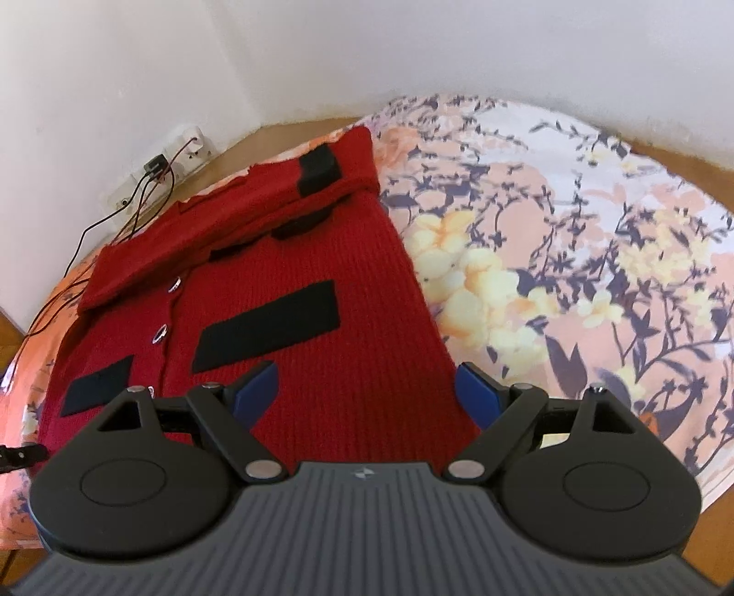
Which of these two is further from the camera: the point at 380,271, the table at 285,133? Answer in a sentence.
The table at 285,133, it's more distant.
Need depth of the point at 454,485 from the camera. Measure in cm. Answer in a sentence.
It's roughly 5.1 cm from the lens.
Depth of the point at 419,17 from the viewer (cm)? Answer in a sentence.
I'd say 35.7 cm.
